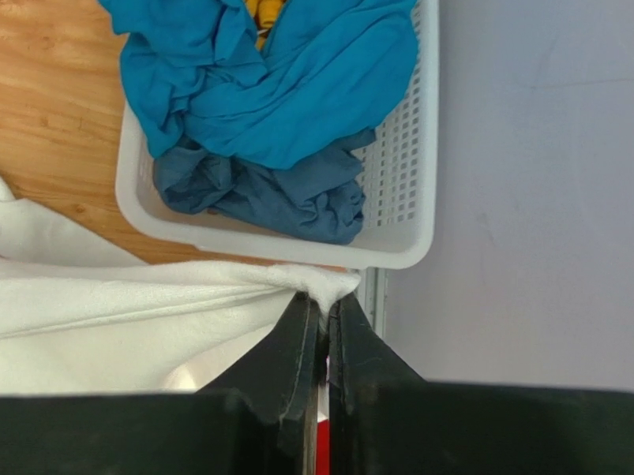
Prompt: Do you think pixel (387,100) or pixel (624,321) is closer to the camera?
Response: pixel (624,321)

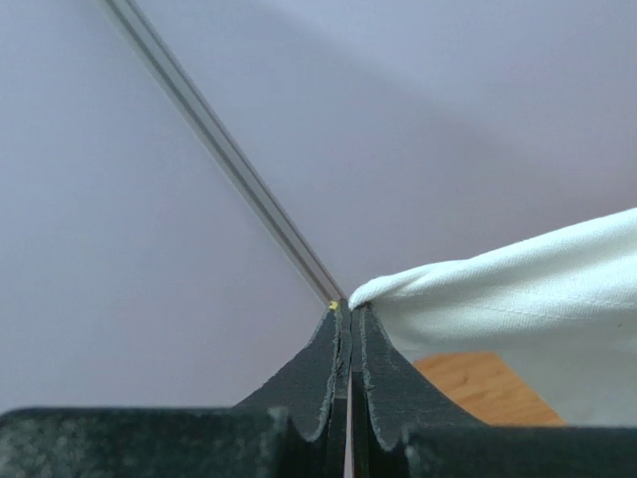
Prompt: Do you think pixel (506,188) or pixel (159,277) is closer to the camera?
Response: pixel (159,277)

